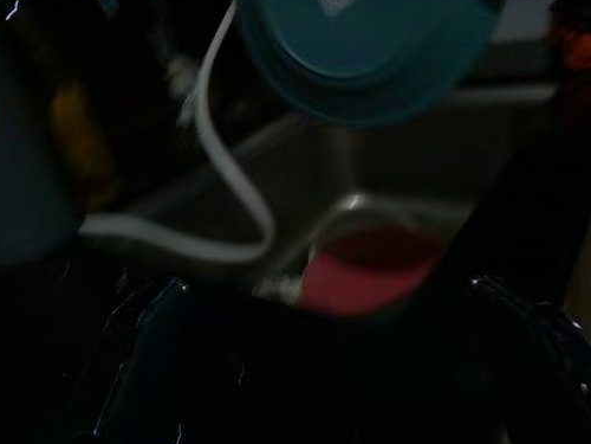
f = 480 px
### Need depth of pixel (148,373) from the camera. (in meters) Format: JSON
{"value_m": 0.081}

### Need depth of pixel (151,188) from the camera. (in meters) Format: JSON
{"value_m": 0.600}

### Need depth of pixel (362,291) from the camera. (in meters) Format: JSON
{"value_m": 0.616}

